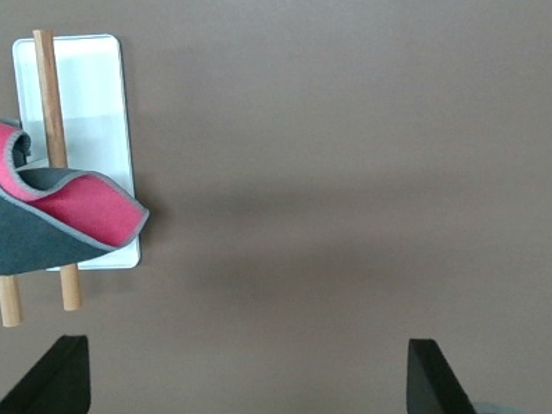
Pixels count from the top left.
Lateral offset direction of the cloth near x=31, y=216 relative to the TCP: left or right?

left

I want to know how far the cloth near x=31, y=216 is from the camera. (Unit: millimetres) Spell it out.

four hundred three millimetres

